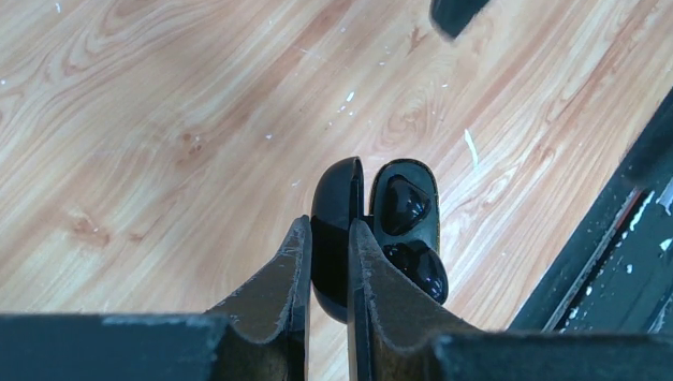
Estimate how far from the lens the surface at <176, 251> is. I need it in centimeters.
32.5

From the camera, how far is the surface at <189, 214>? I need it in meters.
0.329

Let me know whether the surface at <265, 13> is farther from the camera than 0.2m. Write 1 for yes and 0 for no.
1

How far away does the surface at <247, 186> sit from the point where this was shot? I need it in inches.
13.3

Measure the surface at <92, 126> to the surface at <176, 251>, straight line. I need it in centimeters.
10.6

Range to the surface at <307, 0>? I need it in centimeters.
35.9

